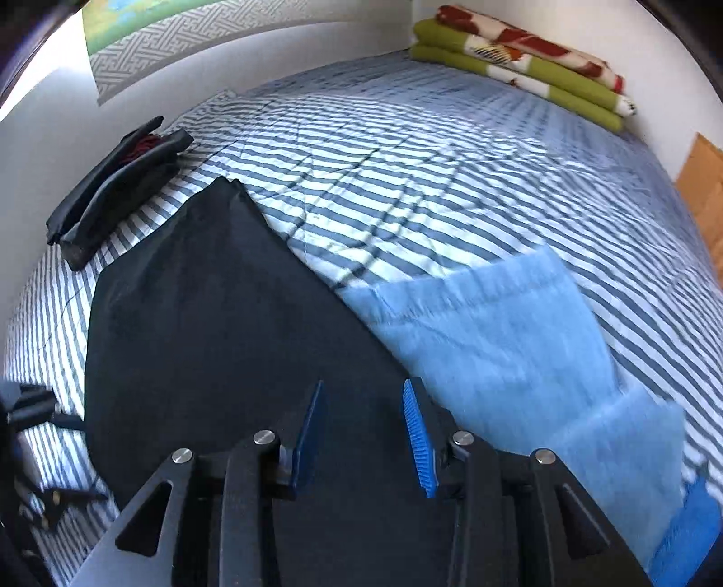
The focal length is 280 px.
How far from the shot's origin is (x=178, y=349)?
0.170 meters

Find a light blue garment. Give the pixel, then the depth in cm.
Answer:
[520,352], 15.8 cm

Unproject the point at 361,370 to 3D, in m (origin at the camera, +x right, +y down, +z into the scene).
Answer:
(-0.002, 0.031, 0.157)

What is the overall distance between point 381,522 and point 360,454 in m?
0.040

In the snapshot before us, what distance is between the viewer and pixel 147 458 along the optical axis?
128 mm

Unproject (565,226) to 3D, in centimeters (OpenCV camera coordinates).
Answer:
(20.3, -9.0, 22.5)

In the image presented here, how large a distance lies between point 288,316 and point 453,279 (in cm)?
11.5

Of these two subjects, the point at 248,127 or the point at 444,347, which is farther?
the point at 248,127

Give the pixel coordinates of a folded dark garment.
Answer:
(118, 181)

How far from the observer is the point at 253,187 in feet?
0.905

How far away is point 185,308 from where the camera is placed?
18.8 centimetres

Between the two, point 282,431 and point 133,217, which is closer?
point 282,431

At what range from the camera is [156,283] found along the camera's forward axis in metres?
0.202

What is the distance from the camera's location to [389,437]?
137 millimetres

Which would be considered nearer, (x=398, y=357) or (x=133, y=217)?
(x=398, y=357)

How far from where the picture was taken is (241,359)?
0.543ft

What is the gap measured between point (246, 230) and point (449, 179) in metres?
0.206

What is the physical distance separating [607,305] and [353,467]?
23.5cm

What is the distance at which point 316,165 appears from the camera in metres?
0.288
